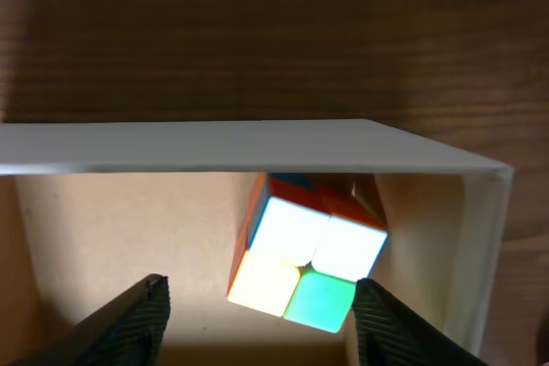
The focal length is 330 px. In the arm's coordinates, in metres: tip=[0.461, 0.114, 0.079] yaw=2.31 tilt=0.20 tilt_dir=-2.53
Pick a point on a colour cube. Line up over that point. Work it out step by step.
Colour cube: at (310, 239)
Where the gripper would land: (257, 255)
Gap right in the image ≈ 0.020 m
Gap up in the image ≈ 0.007 m
Image right, in the arm's axes = (cos(yaw), sin(yaw)) = (cos(2.31), sin(2.31)) = (-0.674, 0.739)
Image up, in the arm's axes = (-sin(yaw), cos(yaw)) = (-0.739, -0.674)
Move = gap right * image right + gap up * image up = 0.020 * (-0.674, 0.739) + 0.007 * (-0.739, -0.674) = (-0.019, 0.010) m
Goal = tip + move = (0.461, 0.114) + (-0.019, 0.010) = (0.442, 0.124) m
Length of the move = sqrt((-0.019)^2 + 0.010^2) = 0.021 m
Lined up already (within 0.02 m)? 0.021 >= 0.02, so no
